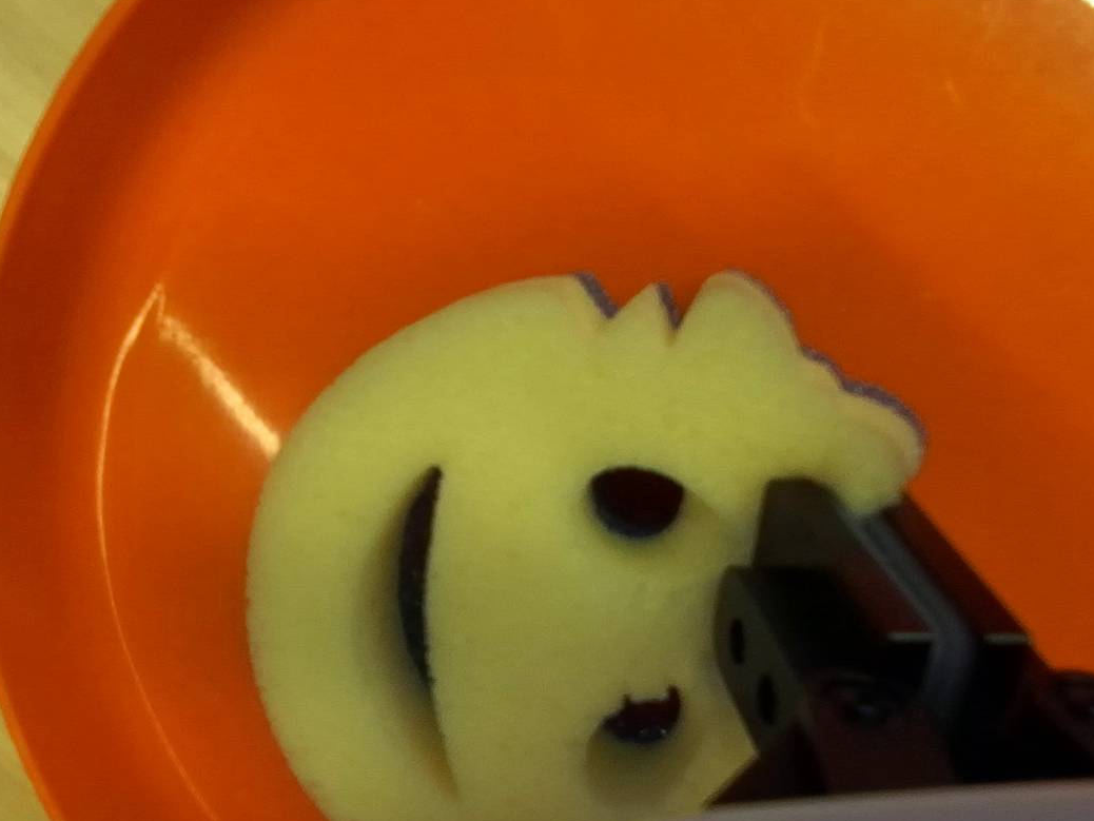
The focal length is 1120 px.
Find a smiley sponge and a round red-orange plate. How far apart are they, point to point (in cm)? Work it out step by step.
Smiley sponge: at (525, 467), depth ≈ 16.1 cm
Round red-orange plate: at (1031, 167), depth ≈ 17.2 cm
Difference in the image plane ≈ 9.2 cm
Depth difference = 17.2 − 16.1 = 1.1 cm
Distance = √(difference in the image plane² + depth difference²) = √(9.2² + 1.1²) = 9.3 cm
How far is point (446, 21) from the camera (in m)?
0.18
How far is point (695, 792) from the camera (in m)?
0.17
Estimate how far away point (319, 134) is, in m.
0.19
